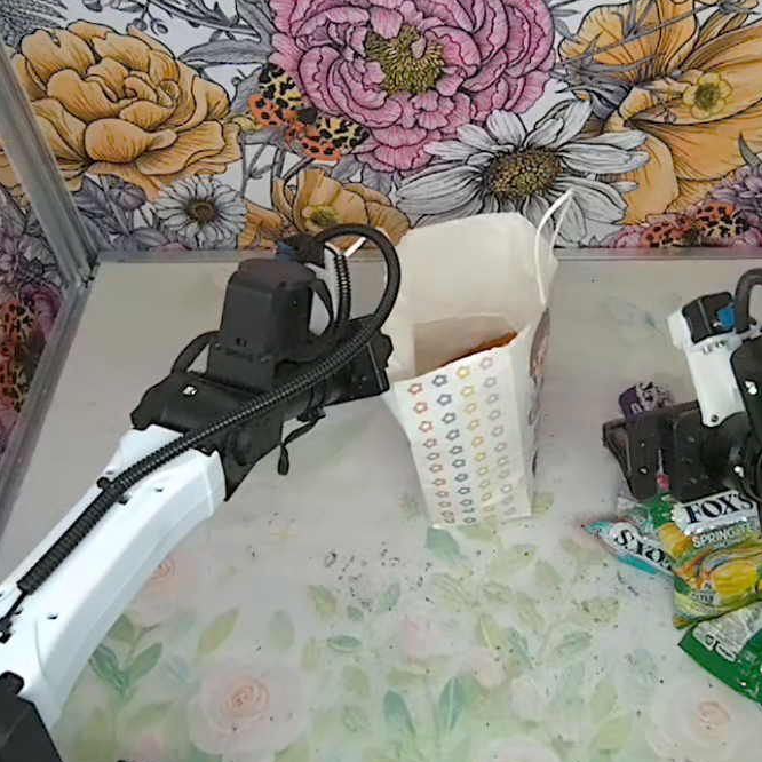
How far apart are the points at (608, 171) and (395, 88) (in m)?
0.308
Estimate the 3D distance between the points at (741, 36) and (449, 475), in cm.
61.7
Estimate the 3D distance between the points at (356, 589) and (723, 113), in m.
0.729
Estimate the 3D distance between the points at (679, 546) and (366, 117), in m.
0.637
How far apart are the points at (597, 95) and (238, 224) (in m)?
0.532
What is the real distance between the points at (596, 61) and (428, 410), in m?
0.506
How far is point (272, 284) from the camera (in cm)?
60.5
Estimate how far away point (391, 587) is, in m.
0.928
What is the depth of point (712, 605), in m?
0.878
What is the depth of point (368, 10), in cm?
99.1
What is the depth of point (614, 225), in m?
1.246
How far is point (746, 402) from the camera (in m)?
0.552
